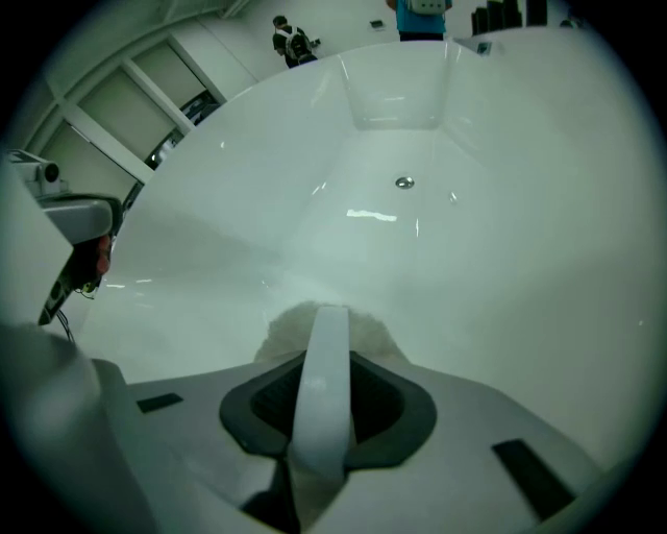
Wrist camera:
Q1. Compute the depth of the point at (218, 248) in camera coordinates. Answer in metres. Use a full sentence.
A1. The distance between the lens and the point at (218, 248) is 0.385 meters.

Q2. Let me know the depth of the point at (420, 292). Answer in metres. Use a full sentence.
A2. The point at (420, 292) lies at roughly 0.355 meters from the camera.

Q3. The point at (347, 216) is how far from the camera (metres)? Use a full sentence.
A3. The range from the camera to the point at (347, 216) is 0.520 meters.

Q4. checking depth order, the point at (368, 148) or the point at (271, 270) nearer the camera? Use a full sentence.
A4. The nearer to the camera, of the point at (368, 148) and the point at (271, 270), is the point at (271, 270).

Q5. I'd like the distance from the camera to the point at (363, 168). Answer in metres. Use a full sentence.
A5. From the viewpoint of this photo, the point at (363, 168) is 0.592 meters away.

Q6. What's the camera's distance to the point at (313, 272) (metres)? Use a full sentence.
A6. The distance between the lens and the point at (313, 272) is 0.485 meters.

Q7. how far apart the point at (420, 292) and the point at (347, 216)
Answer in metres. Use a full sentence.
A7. The point at (347, 216) lies at a distance from the point at (420, 292) of about 0.334 meters.

